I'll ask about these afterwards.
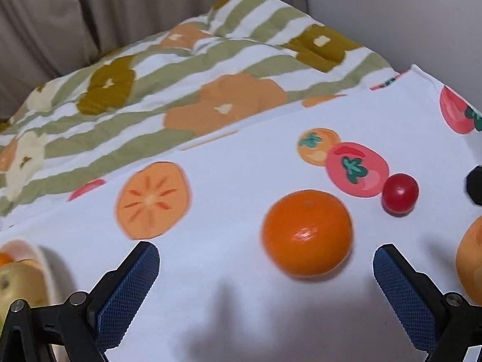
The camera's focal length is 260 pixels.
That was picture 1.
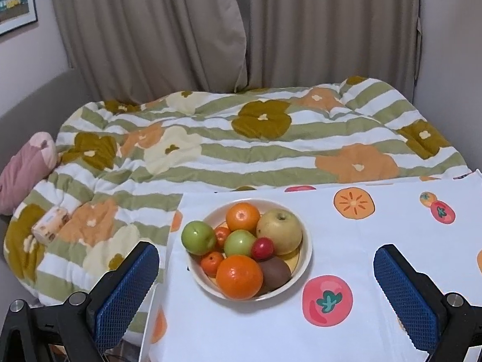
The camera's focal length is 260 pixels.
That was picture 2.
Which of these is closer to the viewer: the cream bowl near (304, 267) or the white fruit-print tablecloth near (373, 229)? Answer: The cream bowl.
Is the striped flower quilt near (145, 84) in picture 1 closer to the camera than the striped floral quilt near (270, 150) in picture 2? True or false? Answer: True.
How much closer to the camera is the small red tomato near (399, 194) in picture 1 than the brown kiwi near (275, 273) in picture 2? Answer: 0.152 metres.
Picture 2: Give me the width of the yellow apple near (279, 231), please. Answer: 0.075 metres.
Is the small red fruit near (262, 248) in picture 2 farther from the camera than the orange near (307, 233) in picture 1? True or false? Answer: True.
